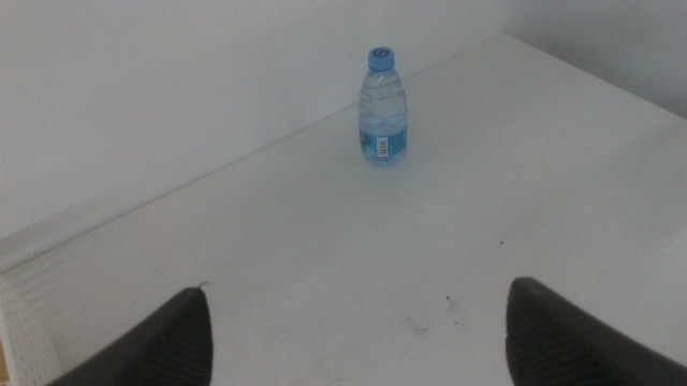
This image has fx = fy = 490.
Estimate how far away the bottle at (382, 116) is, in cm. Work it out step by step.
Real size ≈ 16.4 cm
Edge pixels: (382, 47), (382, 166)
Apparent size = 166 − 47 = 119 px
Depth = focal length × real size ÷ apparent size = 490 × 16.4 ÷ 119 = 67.5 cm
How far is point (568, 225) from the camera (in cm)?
58.0
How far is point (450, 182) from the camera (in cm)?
65.1
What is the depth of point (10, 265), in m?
0.618
